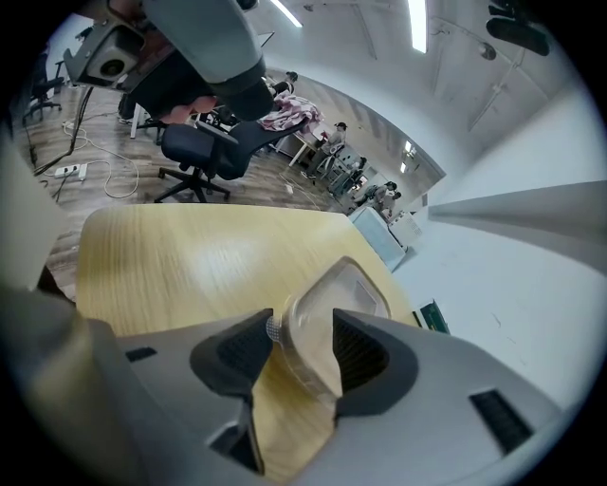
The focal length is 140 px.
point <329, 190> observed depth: 4.46 meters
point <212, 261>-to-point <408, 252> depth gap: 1.30 meters
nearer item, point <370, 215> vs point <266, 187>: point <370, 215>
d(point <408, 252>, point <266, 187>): 1.98 meters
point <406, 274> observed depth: 1.03 meters
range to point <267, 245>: 0.18 meters
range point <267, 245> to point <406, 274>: 1.28 meters
